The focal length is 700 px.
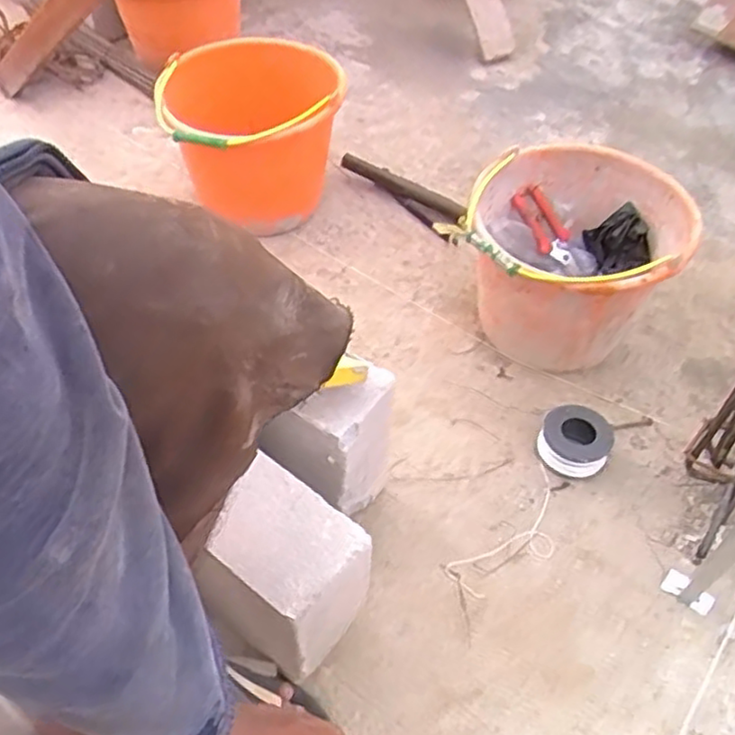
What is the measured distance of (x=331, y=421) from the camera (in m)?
0.682

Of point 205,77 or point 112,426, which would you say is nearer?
point 112,426

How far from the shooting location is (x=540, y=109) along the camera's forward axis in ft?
4.662

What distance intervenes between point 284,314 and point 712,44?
1575 millimetres

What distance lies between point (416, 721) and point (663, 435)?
0.500 meters

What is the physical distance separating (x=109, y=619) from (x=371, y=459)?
48.9cm

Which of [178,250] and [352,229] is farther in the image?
[352,229]

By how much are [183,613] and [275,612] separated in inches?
9.37

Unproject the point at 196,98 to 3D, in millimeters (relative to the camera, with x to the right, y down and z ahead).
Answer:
(-296, -466, 1219)

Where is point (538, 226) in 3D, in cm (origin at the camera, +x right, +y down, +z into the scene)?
(24.9, -20.6, 103.0)

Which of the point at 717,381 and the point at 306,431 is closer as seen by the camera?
the point at 306,431

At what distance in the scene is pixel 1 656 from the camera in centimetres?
28.2

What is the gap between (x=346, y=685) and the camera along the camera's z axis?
0.720 metres

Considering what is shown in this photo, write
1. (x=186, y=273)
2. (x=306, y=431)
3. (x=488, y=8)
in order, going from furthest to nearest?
1. (x=488, y=8)
2. (x=306, y=431)
3. (x=186, y=273)

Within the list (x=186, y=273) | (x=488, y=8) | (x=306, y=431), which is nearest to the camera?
(x=186, y=273)

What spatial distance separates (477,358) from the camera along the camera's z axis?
1.025 metres

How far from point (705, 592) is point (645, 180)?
53.4cm

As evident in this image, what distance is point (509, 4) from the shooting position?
70.36 inches

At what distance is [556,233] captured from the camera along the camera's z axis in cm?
104.2

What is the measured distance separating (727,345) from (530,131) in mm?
653

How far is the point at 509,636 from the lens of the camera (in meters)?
0.760

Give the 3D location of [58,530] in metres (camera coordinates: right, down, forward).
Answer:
(-0.120, 0.063, 0.273)

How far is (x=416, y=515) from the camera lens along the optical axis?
2.795 ft
